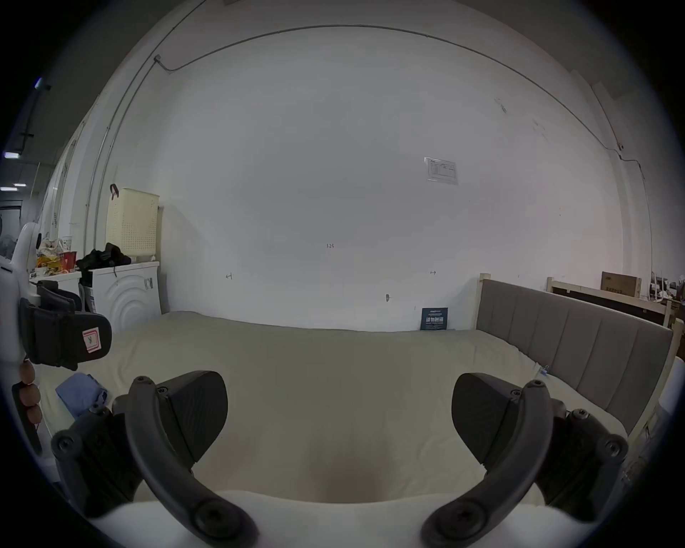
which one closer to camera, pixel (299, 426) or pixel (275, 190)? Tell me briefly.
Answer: Pixel (299, 426).
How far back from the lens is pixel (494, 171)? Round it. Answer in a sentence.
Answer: The depth is 1.03 m.
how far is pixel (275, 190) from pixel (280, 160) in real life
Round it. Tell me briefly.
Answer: Estimated: 0.20 m.
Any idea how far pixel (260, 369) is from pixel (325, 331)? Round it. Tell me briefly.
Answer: About 0.48 m.
